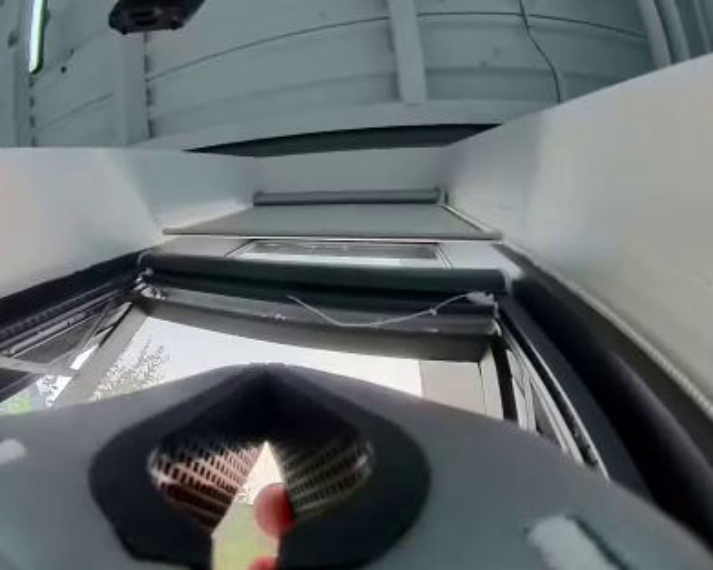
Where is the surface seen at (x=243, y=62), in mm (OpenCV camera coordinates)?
(-561, -1255, 1162)

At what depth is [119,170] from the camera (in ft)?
1.296

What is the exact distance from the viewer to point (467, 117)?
105.2cm

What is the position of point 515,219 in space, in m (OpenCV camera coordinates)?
(0.301, -0.109, 0.515)

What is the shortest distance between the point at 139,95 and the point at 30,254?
181.7cm

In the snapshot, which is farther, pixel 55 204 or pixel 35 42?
pixel 35 42

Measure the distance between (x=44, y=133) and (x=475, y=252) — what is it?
3.597 m

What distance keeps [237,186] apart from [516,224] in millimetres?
888

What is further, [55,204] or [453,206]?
[453,206]

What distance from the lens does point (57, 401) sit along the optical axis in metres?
0.302

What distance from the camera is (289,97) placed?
1.241 meters

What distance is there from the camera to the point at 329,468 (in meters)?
0.087

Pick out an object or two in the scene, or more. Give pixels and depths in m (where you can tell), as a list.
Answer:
- dark housing (314, 308): 0.432 m
- thin cord (391, 321)

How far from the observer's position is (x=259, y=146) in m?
1.176

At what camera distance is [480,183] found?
0.686m

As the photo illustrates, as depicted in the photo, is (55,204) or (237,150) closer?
(55,204)

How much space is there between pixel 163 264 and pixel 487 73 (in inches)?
63.01

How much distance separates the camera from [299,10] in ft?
3.422
